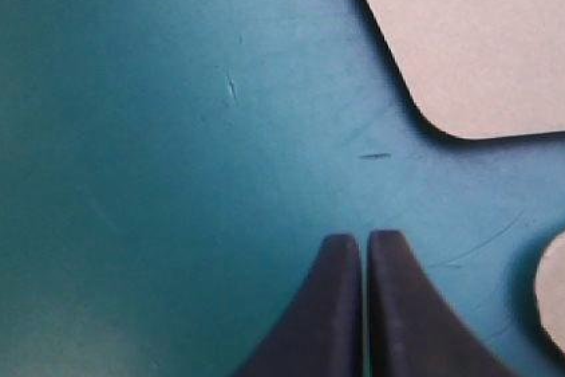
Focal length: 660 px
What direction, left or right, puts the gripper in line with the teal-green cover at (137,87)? For the teal-green cover at (137,87), it's left.
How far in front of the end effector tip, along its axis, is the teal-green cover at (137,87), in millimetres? 102 mm or so.
